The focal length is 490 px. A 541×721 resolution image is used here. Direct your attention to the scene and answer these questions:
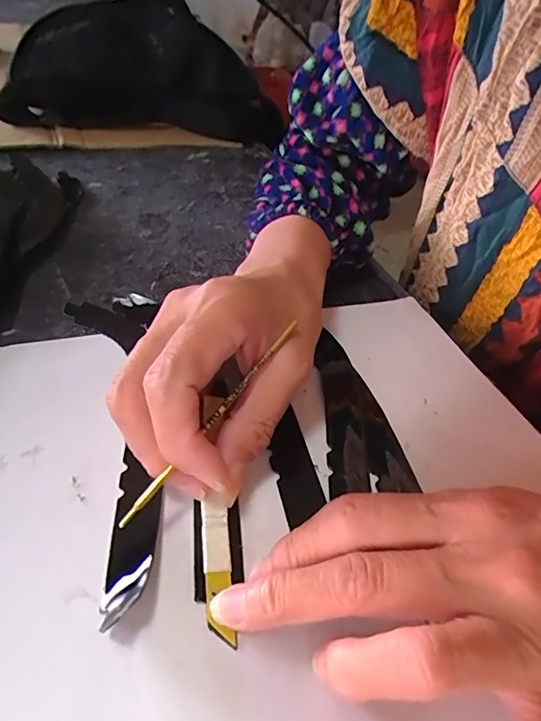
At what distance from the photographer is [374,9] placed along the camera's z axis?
0.27 metres

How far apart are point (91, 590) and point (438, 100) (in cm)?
30.5

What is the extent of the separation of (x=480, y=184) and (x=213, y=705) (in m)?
0.27

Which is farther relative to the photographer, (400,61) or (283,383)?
(400,61)

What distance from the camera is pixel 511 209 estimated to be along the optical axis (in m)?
0.27

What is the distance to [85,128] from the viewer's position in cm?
52.0

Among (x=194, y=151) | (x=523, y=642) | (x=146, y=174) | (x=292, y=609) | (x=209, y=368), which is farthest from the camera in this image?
(x=194, y=151)

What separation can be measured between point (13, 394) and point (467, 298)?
0.27 meters

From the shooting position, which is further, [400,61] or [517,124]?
[400,61]

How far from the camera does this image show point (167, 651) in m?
0.16

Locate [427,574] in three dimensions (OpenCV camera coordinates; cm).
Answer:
(4.6, 6.2, 14.3)

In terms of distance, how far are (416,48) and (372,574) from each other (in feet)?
0.91

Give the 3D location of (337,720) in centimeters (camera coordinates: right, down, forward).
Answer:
(2.0, 11.0, 14.9)

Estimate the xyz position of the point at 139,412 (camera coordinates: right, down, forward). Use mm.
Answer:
(-47, 19, 177)

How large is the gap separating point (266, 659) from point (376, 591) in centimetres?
4.8

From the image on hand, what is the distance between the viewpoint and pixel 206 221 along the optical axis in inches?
15.66

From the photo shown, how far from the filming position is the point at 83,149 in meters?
0.49

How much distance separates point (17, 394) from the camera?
0.806 ft

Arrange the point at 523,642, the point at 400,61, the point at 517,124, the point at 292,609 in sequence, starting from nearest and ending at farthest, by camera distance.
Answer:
1. the point at 523,642
2. the point at 292,609
3. the point at 517,124
4. the point at 400,61

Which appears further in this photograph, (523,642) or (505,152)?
(505,152)

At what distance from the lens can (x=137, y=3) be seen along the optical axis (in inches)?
21.75

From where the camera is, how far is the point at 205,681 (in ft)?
0.51

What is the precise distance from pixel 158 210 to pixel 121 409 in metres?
0.27
